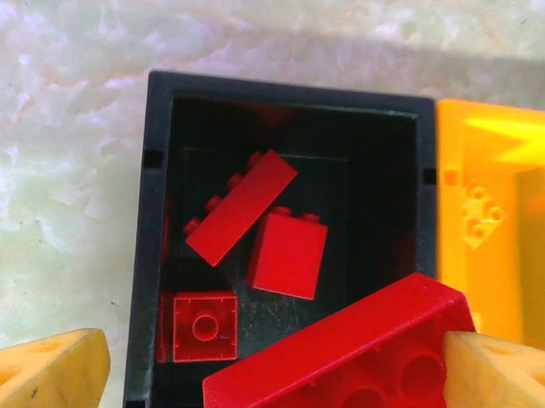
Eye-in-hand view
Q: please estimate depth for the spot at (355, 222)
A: 0.216 metres
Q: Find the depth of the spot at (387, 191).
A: 0.182 metres
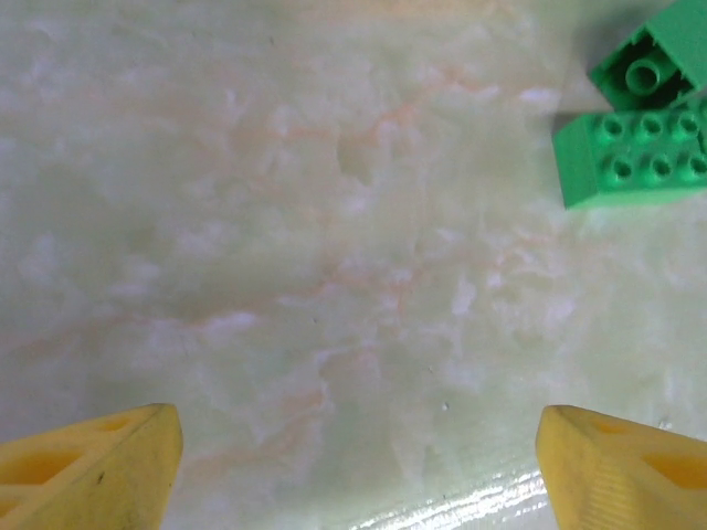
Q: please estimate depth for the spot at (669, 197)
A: 0.170 metres
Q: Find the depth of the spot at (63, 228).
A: 0.142 metres
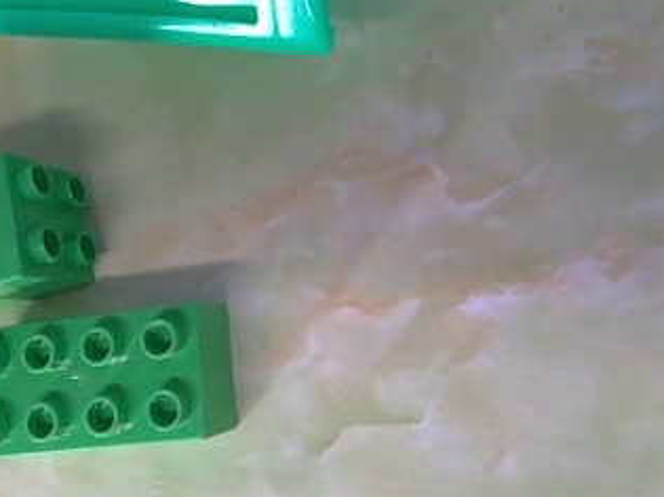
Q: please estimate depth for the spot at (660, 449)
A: 0.183 metres
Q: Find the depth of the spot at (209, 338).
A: 0.201 metres
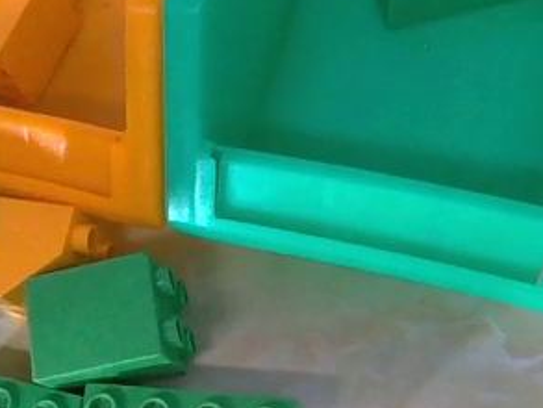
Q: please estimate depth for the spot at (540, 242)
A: 0.185 metres
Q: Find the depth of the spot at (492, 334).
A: 0.218 metres
